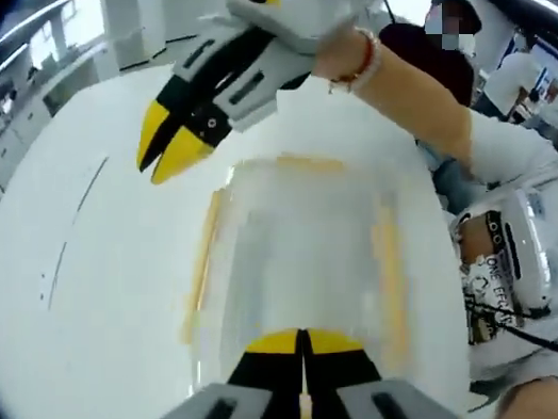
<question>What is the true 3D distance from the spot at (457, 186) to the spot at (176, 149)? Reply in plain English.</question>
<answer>The direct distance between the spot at (457, 186) and the spot at (176, 149) works out to 93.8 centimeters.</answer>
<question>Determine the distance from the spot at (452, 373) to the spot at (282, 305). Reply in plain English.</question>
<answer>Between the spot at (452, 373) and the spot at (282, 305), the distance is 21.7 centimeters.</answer>
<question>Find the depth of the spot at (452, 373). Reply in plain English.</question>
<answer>The camera sees the spot at (452, 373) at a depth of 14.2 centimeters.</answer>
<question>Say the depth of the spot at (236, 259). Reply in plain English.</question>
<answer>In camera coordinates, the spot at (236, 259) has a depth of 22.3 centimeters.</answer>
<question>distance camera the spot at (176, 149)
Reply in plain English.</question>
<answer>Seen from the camera, the spot at (176, 149) lies at a depth of 12.9 centimeters.</answer>
